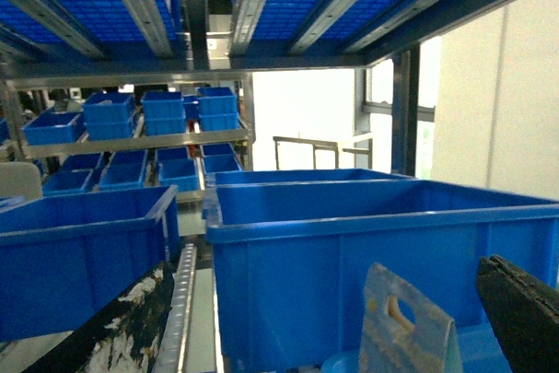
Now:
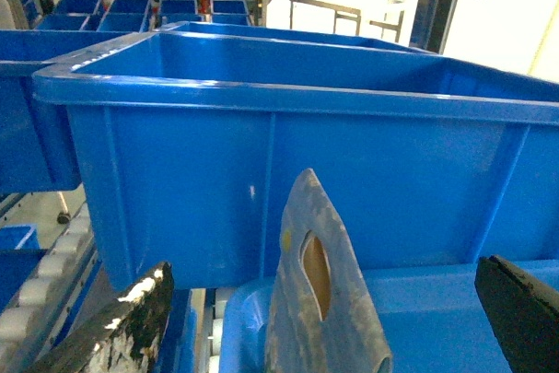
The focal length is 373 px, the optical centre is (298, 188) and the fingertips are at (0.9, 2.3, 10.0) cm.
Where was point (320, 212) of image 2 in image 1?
[393, 281]
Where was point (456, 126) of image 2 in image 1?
[446, 229]
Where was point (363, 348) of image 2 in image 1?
[440, 324]
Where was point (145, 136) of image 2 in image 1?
[267, 259]
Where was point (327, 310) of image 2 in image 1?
[413, 325]
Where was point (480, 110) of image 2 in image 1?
[459, 217]
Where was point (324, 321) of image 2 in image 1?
[413, 331]
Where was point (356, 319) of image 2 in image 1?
[433, 316]
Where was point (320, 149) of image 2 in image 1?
[367, 255]
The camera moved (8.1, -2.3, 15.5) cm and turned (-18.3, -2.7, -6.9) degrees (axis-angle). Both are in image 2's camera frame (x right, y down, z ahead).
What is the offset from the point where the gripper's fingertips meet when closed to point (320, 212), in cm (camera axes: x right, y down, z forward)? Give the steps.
Same point in image 1: (393, 281)
Lens distortion: small
Corrected for the turn = (393, 281) rotated by (18.3, 2.7, 6.9) degrees = (404, 172)
Disparity in x = 404 - 320 = 84 px
Pixels from centre = 404 - 298 = 106 px
Depth = (focal length * move right - pixels from centre * move ahead) / disparity = (373 * 8.1 - 106 * 15.5) / 84 = (3021.3 - 1643) / 84 = 1378.3 / 84 = 16.4 cm
Right of the camera = (x - centre x) * depth / focal length = (320 - 298) * 16.4 / 373 = 1.0 cm
Down from the camera = (y - centre y) * depth / focal length = (212 - 188) * 16.4 / 373 = 1.1 cm
Offset = (right, down, depth) - fingertips = (1.0, 1.1, 16.4) - (0.9, 2.3, 10.0) = (0.1, -1.2, 6.4) cm
Between the fingers? no
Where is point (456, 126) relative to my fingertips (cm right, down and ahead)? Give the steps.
Same point in image 1: (446, 229)
Lens distortion: small
Corrected for the turn = (446, 229) rotated by (18.3, 2.7, 6.9) degrees = (469, 128)
Disparity in x = 469 - 456 = 13 px
Pixels from centre = 469 - 298 = 171 px
Depth = (focal length * move right - pixels from centre * move ahead) / disparity = (373 * 8.1 - 171 * 15.5) / 13 = (3021.3 - 2650.5) / 13 = 370.8 / 13 = 28.5 cm
Right of the camera = (x - centre x) * depth / focal length = (456 - 298) * 28.5 / 373 = 12.1 cm
Down from the camera = (y - centre y) * depth / focal length = (126 - 188) * 28.5 / 373 = -4.7 cm
Offset = (right, down, depth) - fingertips = (12.1, -4.7, 28.5) - (0.9, 2.3, 10.0) = (11.2, -7.0, 18.5) cm
Between the fingers? no
